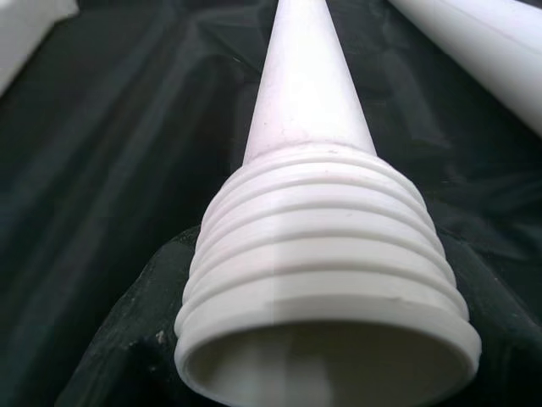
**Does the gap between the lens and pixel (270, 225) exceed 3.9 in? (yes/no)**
no

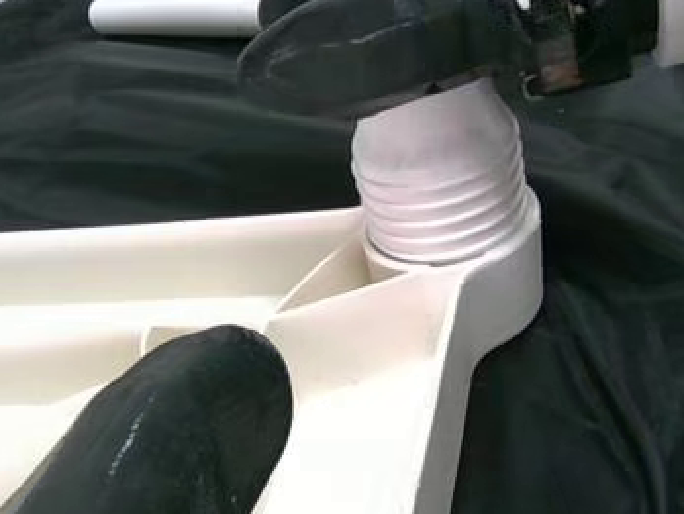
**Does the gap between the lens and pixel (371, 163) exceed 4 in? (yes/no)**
yes

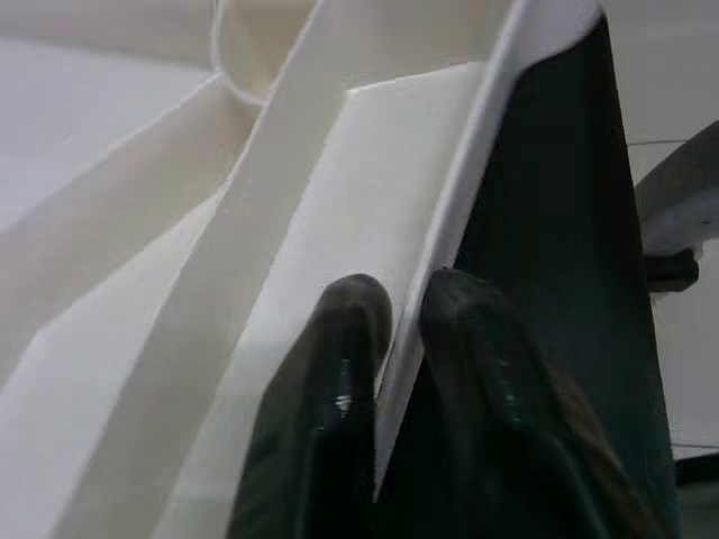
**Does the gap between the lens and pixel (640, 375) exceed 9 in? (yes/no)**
no

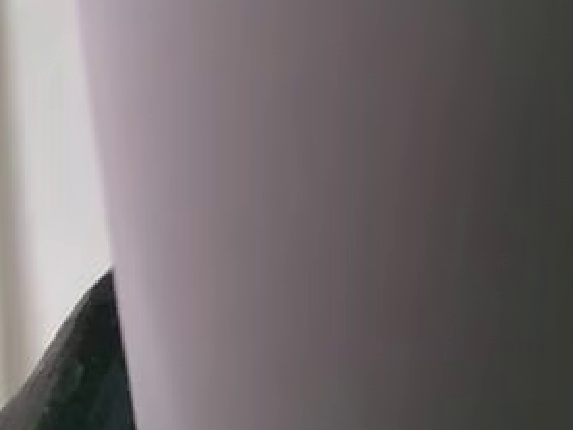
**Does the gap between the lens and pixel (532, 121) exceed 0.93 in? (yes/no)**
yes

